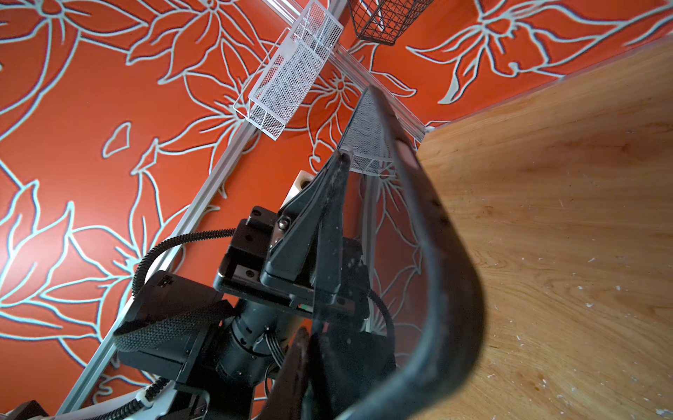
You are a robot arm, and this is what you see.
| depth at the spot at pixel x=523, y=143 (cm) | 40 |
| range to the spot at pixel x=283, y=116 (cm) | 47 |
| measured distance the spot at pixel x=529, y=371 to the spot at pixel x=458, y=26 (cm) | 53 |
